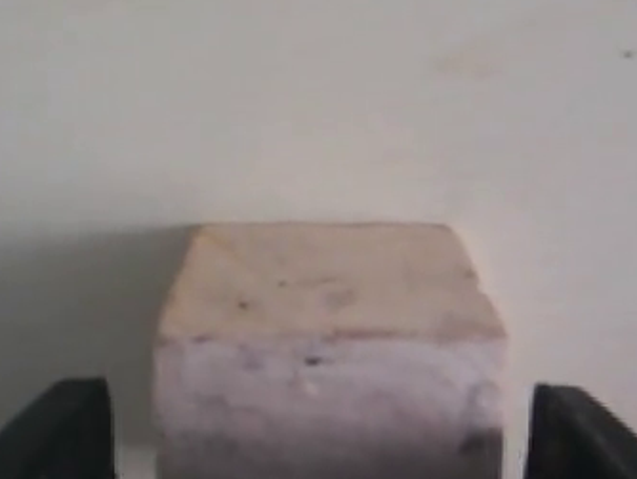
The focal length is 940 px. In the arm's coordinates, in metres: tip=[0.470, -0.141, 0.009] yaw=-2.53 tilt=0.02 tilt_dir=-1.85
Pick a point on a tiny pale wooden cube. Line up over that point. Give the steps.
Tiny pale wooden cube: pixel (334, 426)
Spot straight below the gripper: (331, 452)
Offset right in the image ~ -0.001 m
Offset up in the image ~ 0.011 m
Image right, in the arm's axes = (cos(yaw), sin(yaw)) = (cos(-2.53), sin(-2.53)) = (-0.819, -0.574)
Image up, in the arm's axes = (-sin(yaw), cos(yaw)) = (0.574, -0.819)
Move = offset right * image right + offset up * image up = -0.001 * (-0.819, -0.574) + 0.011 * (0.574, -0.819) = (0.007, -0.008) m
Goal = tip + move = (0.470, -0.141) + (0.007, -0.008) = (0.477, -0.149) m
Distance to move = sqrt(0.007**2 + (-0.008)**2) = 0.011 m
Lined up to begin with (within 0.02 m)? 0.011 < 0.02, so yes
